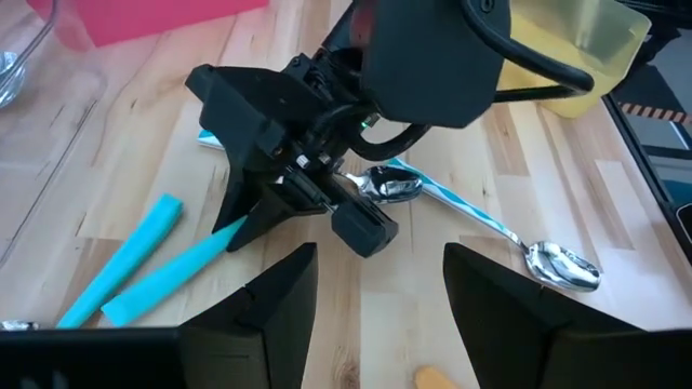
Need the closer of pixel (95, 35) and pixel (673, 57) to the camera. Pixel (95, 35)
How much distance lies between pixel (396, 159) and pixel (369, 346), point to point? 0.171 m
How far is it from pixel (673, 57) over to pixel (191, 300)? 3.222 m
